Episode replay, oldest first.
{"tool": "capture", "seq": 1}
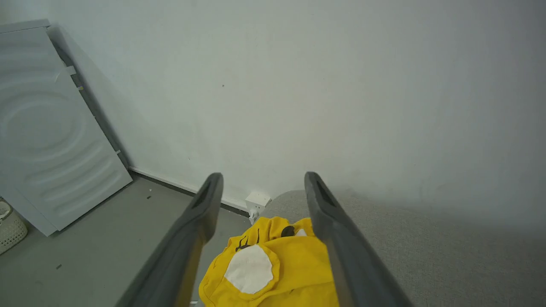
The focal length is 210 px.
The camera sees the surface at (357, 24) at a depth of 35.7 centimetres.
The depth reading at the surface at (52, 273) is 80.9 centimetres.
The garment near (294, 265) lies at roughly 28.3 centimetres from the camera.
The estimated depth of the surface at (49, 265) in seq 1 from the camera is 84.5 centimetres.
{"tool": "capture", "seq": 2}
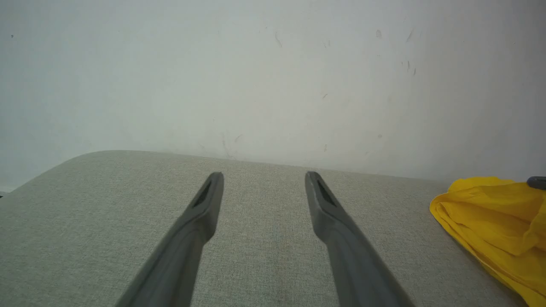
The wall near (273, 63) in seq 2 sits 44.7 centimetres from the camera.
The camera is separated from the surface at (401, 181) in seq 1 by 47.8 centimetres.
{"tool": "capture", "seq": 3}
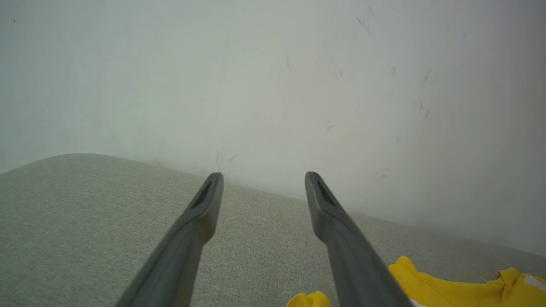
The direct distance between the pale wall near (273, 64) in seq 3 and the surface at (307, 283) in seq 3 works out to 36.4 centimetres.
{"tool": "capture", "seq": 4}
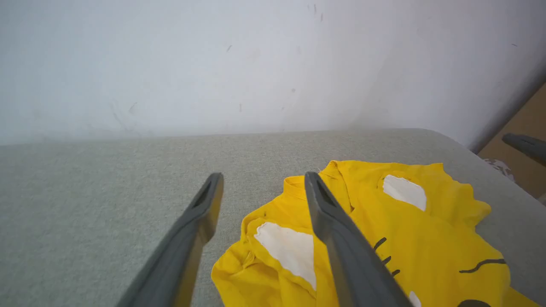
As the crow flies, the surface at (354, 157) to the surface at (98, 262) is 38.1 centimetres.
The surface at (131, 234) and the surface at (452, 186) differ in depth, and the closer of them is the surface at (131, 234).
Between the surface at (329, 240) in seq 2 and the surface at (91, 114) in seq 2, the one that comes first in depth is the surface at (329, 240) in seq 2.
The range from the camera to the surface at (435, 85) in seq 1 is 34.8 centimetres.
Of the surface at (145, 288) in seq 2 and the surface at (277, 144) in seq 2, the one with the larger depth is the surface at (277, 144) in seq 2.
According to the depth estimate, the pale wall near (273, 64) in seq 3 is 41.1 centimetres from the camera.
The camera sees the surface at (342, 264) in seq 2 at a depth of 6.3 centimetres.
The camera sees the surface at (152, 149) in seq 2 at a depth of 56.5 centimetres.
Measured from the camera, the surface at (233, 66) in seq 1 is 53.2 centimetres away.
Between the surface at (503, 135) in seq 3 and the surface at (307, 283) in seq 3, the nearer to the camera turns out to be the surface at (307, 283) in seq 3.
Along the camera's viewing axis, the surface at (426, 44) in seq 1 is 32.4 centimetres out.
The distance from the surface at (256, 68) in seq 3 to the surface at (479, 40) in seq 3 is 40.9 centimetres.
